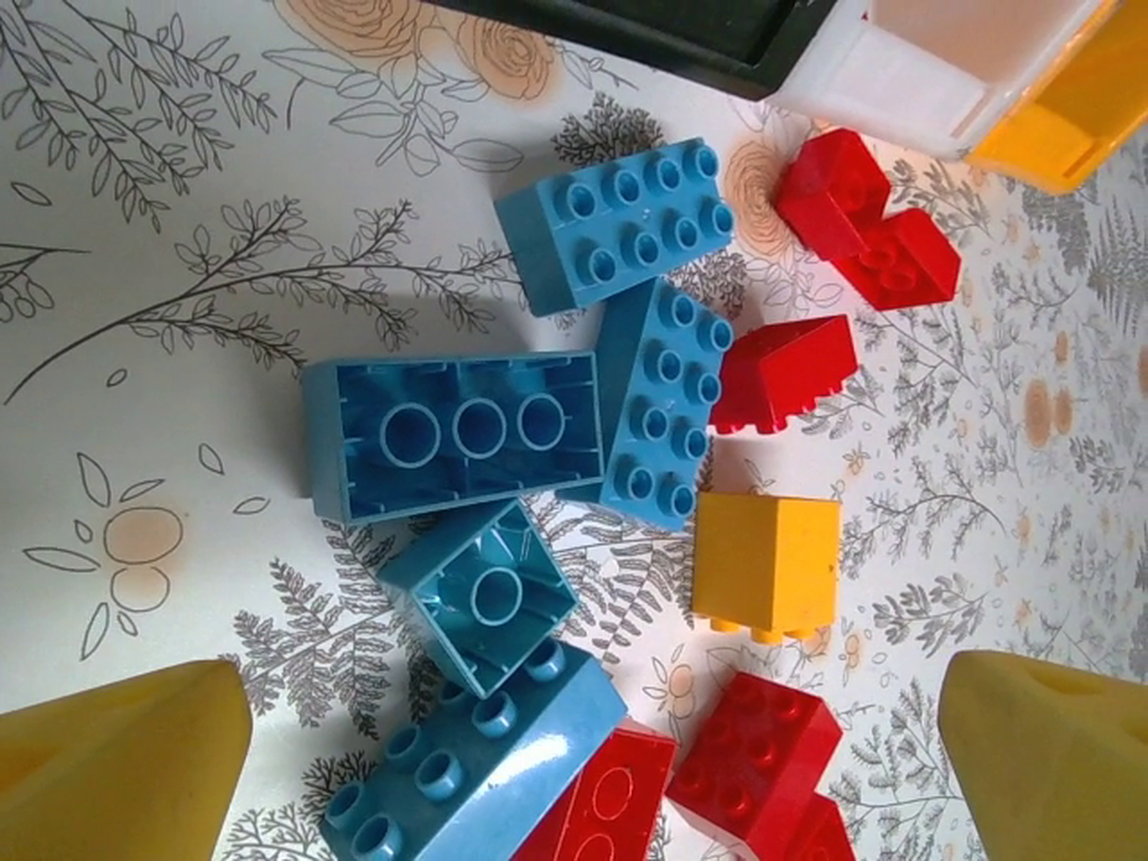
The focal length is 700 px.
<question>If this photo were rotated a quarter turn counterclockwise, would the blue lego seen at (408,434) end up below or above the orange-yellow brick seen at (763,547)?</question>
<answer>Below</answer>
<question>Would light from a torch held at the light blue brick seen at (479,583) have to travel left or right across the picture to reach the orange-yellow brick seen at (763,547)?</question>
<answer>Right</answer>
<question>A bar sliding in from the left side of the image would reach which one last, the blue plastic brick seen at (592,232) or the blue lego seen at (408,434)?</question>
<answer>The blue plastic brick</answer>
